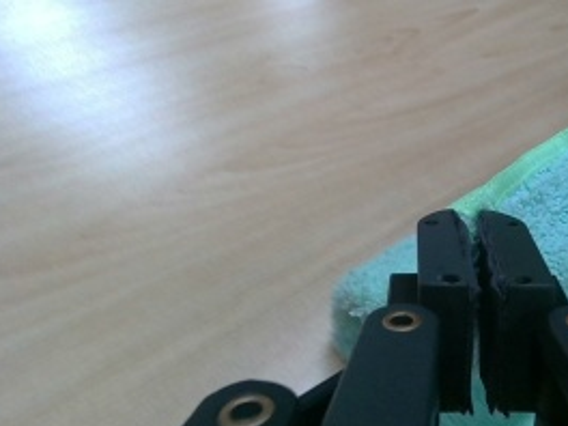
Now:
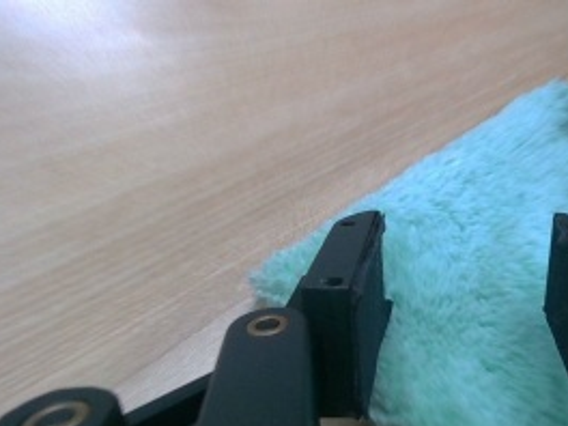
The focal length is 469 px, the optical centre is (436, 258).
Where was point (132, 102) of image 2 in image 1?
[237, 223]
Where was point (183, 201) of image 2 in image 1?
[280, 292]
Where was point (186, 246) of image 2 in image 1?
[285, 324]
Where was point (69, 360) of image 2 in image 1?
hidden
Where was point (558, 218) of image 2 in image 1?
moved
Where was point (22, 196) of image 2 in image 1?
[175, 296]
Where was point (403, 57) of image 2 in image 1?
[423, 171]
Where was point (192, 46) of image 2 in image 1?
[272, 178]
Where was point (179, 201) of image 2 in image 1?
[277, 292]
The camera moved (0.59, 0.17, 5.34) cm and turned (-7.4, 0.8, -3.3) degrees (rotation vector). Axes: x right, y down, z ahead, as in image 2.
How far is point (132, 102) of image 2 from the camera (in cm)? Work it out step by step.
Match in image 1: (237, 223)
Lens distortion: small
With the camera's turn undone = (237, 223) rotated by (7.4, -0.8, 3.3) degrees = (229, 149)
Disparity in x = 229 − 132 = 97 px
Pixels from centre = 229 − 436 = -207 px
Depth = (focal length × move right − pixels from centre × move ahead) ÷ disparity = (469 × 0.59 − (-207) × 5.34) ÷ 97 = (276.71 − (-1105.38)) ÷ 97 = 1382.09 ÷ 97 = 14.2 cm
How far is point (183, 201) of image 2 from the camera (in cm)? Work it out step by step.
Match in image 1: (280, 292)
Lens distortion: small
With the camera's turn undone = (280, 292) rotated by (7.4, -0.8, 3.3) degrees = (273, 222)
Disparity in x = 273 − 183 = 90 px
Pixels from centre = 273 − 436 = -163 px
Depth = (focal length × move right − pixels from centre × move ahead) ÷ disparity = (469 × 0.59 − (-163) × 5.34) ÷ 90 = (276.71 − (-870.42)) ÷ 90 = 1147.13 ÷ 90 = 12.7 cm
